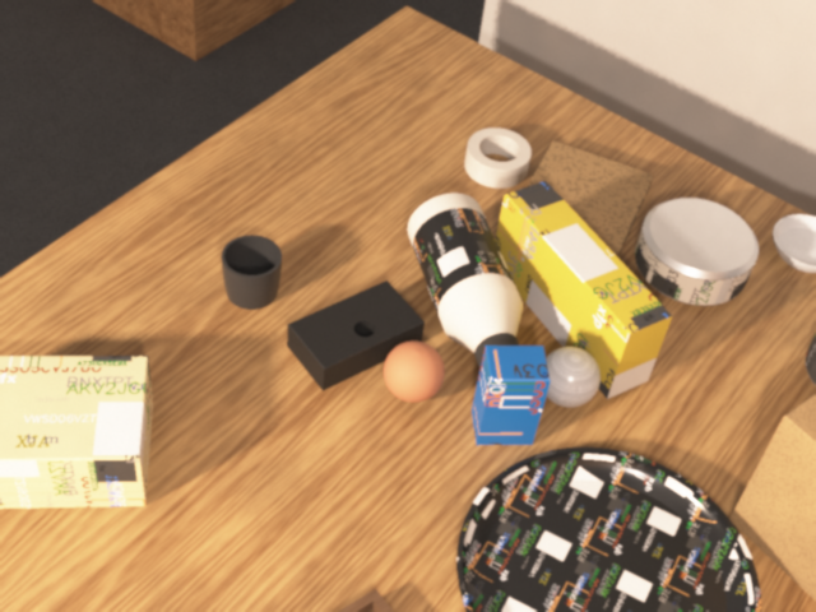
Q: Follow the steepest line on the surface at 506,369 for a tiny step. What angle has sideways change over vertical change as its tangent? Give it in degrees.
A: Approximately 90°.
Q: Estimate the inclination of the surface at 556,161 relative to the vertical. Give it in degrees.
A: Approximately 90°.
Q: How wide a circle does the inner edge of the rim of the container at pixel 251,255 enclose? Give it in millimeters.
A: Approximately 37 mm.
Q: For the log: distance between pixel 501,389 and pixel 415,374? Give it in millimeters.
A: Approximately 62 mm.
